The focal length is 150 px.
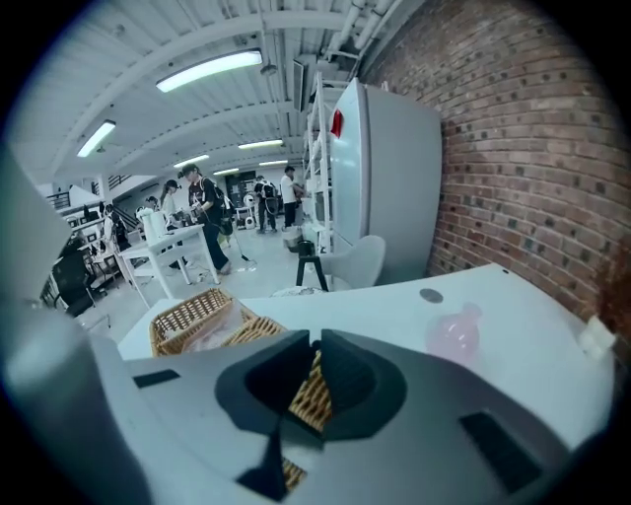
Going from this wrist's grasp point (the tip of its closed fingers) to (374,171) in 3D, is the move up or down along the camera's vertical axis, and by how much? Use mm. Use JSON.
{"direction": "up", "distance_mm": 447}

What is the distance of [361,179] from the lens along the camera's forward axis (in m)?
0.63

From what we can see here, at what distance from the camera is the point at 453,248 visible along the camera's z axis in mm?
740

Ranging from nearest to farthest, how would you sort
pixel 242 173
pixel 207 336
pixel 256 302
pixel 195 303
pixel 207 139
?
pixel 207 336, pixel 195 303, pixel 256 302, pixel 207 139, pixel 242 173

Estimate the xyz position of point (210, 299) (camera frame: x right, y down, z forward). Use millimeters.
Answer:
(-180, 76, 220)

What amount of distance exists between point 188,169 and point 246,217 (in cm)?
366.3

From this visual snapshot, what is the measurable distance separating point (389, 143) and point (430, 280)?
0.65m

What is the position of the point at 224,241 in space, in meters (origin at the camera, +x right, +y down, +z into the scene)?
(-2.311, -0.348, 3.440)

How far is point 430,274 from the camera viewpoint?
3.091 feet

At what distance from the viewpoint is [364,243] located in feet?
2.16

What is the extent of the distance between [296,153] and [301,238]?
3.83 m

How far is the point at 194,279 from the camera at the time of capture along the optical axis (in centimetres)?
190.6

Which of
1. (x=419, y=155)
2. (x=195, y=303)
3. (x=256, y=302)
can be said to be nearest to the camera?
(x=195, y=303)

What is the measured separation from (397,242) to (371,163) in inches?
17.71

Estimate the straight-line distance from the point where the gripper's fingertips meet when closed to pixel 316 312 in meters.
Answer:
0.21

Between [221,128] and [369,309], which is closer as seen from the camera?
[369,309]

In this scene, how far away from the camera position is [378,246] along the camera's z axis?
55.1 cm

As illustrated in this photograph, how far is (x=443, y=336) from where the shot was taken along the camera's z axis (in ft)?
0.67

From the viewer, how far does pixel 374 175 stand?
63.0cm

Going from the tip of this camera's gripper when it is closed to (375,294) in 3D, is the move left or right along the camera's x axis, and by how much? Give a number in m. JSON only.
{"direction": "right", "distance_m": 0.153}

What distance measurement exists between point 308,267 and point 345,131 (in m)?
1.67

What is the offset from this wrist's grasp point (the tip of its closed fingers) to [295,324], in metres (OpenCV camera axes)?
(-0.033, 0.084, 0.172)

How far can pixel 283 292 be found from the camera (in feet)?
2.74

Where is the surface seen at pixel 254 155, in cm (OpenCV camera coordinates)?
(-211.5, -347.1, 444.2)

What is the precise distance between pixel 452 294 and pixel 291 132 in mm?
5307

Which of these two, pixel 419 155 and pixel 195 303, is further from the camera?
pixel 419 155

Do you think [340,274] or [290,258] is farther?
[290,258]
